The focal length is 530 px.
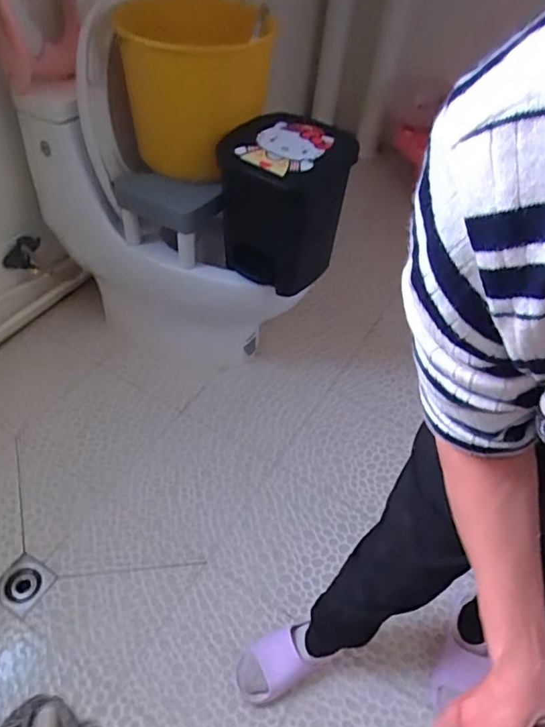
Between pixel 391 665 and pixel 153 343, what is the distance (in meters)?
0.969

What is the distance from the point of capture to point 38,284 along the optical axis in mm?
1634

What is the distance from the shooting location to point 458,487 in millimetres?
449

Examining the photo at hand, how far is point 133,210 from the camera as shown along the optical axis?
1.303 metres

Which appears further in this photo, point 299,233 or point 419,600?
point 299,233

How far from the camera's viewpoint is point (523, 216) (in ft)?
0.650

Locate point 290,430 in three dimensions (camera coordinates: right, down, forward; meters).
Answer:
(0.051, 0.191, 1.502)

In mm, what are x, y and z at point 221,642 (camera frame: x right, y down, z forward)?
(-107, 588, 1117)

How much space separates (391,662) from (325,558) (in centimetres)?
25.4

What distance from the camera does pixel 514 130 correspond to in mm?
192

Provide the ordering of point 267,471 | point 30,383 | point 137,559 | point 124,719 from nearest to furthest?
point 124,719 → point 137,559 → point 267,471 → point 30,383

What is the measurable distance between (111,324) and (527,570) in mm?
1265

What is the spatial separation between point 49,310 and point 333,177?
1.022 metres

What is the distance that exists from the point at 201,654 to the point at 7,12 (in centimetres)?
139.7

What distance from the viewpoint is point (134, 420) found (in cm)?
150.8

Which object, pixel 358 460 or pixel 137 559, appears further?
pixel 358 460

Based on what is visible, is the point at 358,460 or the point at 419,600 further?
the point at 358,460

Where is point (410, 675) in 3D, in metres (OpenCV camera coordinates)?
(0.290, 0.656, 1.104)

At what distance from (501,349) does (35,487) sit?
1329 mm

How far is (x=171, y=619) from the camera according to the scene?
3.755 ft

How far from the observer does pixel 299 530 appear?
51.03 inches

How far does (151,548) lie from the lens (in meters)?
1.255

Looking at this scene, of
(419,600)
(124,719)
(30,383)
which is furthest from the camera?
(30,383)
